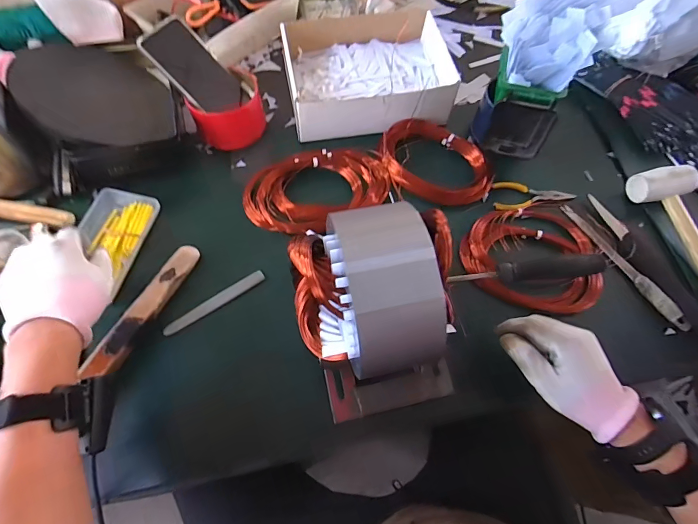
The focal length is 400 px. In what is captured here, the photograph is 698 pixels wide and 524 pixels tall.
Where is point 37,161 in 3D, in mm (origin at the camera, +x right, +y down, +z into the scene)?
(-430, -139, 552)

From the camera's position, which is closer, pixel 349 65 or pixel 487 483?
pixel 487 483

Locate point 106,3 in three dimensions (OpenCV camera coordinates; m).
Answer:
(-0.394, -0.421, 0.650)

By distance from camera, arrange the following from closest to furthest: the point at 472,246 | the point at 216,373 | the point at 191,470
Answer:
the point at 191,470
the point at 216,373
the point at 472,246

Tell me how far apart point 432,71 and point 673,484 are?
607 mm

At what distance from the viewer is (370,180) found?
56.3 centimetres

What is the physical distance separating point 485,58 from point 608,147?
258 millimetres

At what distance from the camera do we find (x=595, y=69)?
0.67 metres

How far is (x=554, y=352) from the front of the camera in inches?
15.34

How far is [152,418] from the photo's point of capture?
436mm

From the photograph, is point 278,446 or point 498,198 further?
point 498,198

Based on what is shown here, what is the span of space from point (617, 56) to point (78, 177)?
0.88 meters

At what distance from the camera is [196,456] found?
1.424 ft

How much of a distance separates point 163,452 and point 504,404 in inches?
17.86

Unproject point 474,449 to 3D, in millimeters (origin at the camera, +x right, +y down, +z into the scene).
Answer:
(179, 266, 559)

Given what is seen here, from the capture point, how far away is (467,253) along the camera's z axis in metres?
0.53

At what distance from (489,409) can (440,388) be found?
8.07 inches

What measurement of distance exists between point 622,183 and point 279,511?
0.70m

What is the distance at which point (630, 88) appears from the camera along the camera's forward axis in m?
0.66

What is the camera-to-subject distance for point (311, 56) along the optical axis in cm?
65.9

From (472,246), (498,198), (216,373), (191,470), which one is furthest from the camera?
(498,198)

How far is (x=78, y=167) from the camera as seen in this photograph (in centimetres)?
53.6

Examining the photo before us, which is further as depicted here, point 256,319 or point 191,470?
point 256,319
